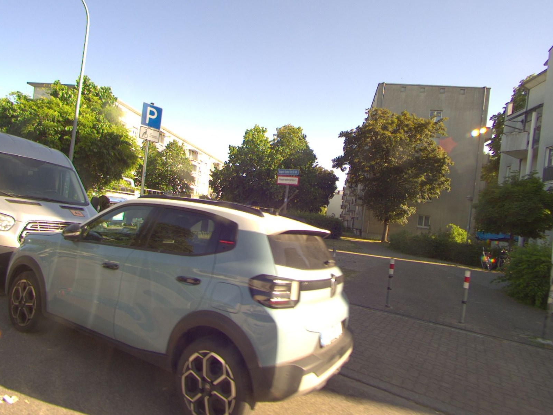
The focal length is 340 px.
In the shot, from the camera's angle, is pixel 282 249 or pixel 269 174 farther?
pixel 269 174

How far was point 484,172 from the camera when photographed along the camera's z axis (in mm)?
42828

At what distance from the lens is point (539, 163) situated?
23.1 meters

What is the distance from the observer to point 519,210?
1761 centimetres

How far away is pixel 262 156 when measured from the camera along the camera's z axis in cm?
3473

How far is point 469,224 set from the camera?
36747 millimetres

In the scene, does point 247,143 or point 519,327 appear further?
point 247,143

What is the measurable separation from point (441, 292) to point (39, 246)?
9.17 metres

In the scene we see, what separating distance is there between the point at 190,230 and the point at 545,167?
87.4ft

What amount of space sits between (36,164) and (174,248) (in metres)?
4.39

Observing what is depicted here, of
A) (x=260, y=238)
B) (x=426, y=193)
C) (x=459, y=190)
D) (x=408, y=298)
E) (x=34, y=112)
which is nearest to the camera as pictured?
(x=260, y=238)

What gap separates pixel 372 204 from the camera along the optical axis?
112 ft

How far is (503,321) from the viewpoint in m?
6.80

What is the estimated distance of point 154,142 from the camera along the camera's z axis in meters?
6.42

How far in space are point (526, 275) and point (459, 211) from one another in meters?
31.1

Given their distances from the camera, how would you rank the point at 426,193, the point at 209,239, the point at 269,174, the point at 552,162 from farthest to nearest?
the point at 426,193
the point at 269,174
the point at 552,162
the point at 209,239

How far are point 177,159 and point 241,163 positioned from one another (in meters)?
12.3

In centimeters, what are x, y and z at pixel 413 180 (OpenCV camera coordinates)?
(1272, -239, 3241)

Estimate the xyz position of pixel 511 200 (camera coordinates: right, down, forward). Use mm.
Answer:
(12029, -336, 18020)

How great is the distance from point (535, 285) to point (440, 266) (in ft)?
26.8

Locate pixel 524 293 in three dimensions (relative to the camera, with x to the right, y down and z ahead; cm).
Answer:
(631, 212, 891)

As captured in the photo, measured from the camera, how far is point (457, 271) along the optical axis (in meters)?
15.0

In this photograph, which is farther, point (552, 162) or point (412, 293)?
point (552, 162)
